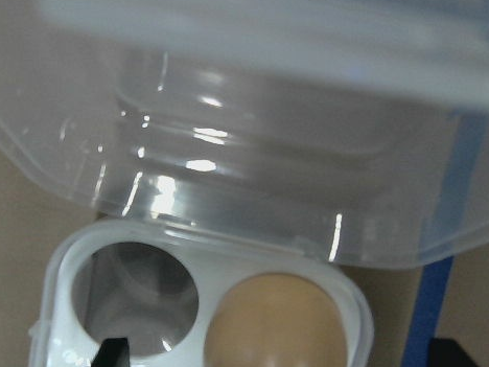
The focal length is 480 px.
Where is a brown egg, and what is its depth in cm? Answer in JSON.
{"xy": [275, 354], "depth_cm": 12.6}
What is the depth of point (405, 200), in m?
0.178
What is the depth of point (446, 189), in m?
0.176
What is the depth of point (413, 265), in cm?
18.3
